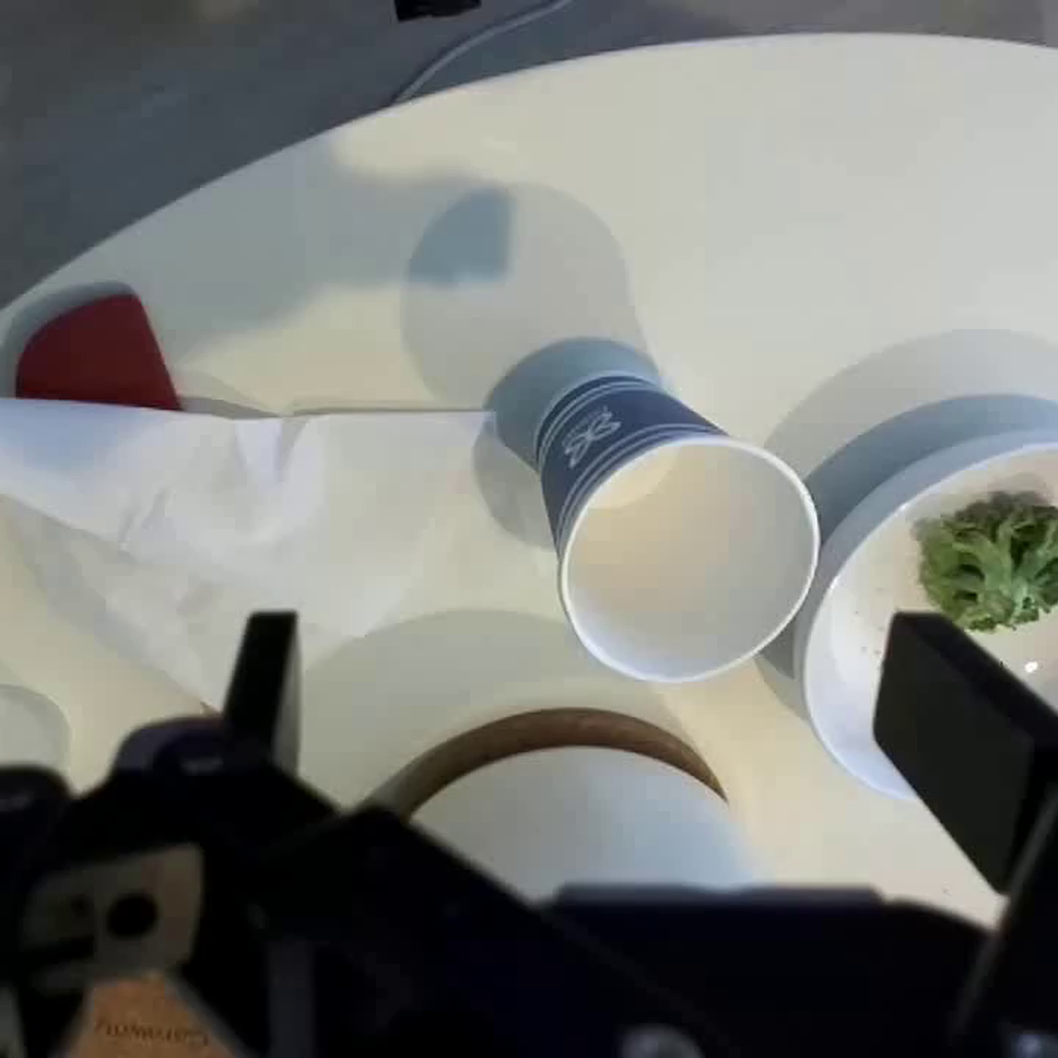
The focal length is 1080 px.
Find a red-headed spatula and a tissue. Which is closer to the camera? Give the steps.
Red-headed spatula: pixel (97, 354), depth ≈ 40.8 cm
Tissue: pixel (235, 507), depth ≈ 45.5 cm
Comparison: 40.8 < 45.5
Closer: red-headed spatula
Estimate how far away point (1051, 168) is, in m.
0.414
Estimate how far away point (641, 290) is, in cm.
42.7
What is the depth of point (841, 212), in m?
0.417
